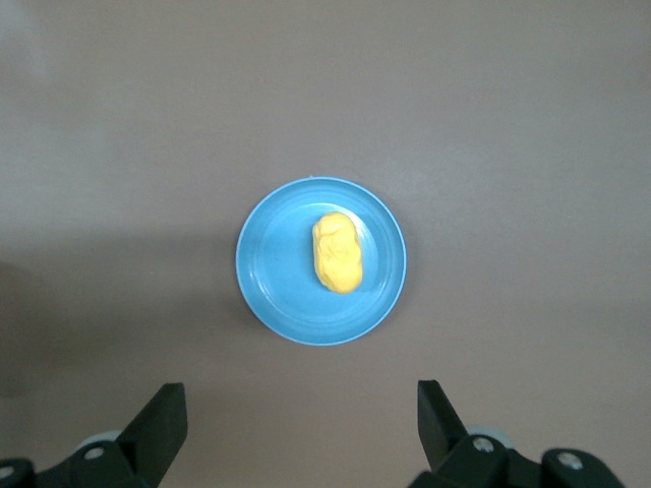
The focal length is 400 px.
If the blue plate at 283,292 and the lumpy yellow-orange potato at 338,249 were moved into a crowded drawer, which would need the smaller clear patch, the blue plate at 283,292 or the lumpy yellow-orange potato at 338,249?

the lumpy yellow-orange potato

Would it be a mistake to say the lumpy yellow-orange potato at 338,249 is bigger than the blue plate at 283,292?

yes

